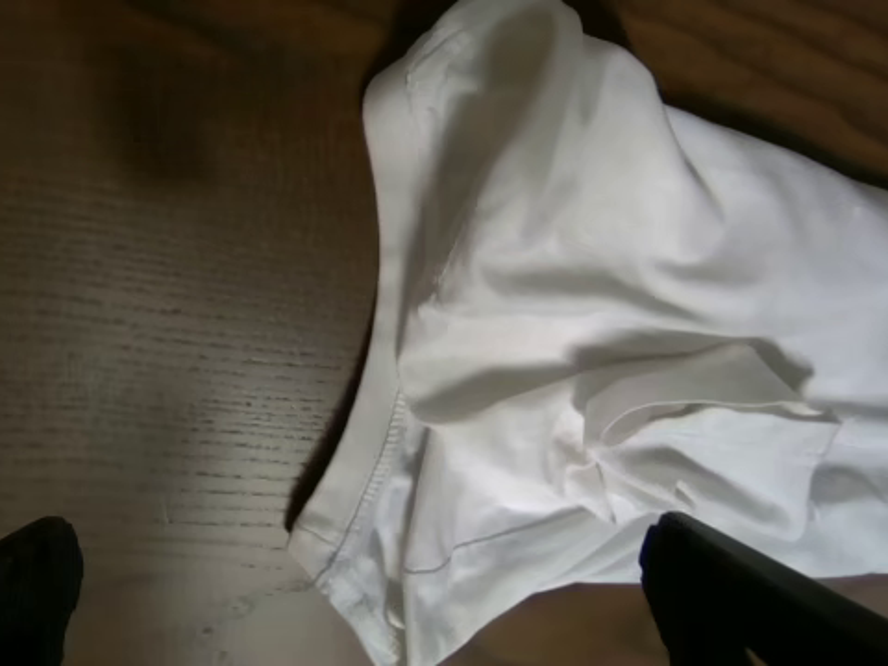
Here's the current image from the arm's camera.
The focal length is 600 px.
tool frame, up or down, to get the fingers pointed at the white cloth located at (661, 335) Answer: down
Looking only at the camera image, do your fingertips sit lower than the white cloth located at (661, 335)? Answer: yes
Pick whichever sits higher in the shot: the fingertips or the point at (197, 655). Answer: the fingertips
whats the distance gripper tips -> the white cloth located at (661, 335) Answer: approx. 16.3 cm
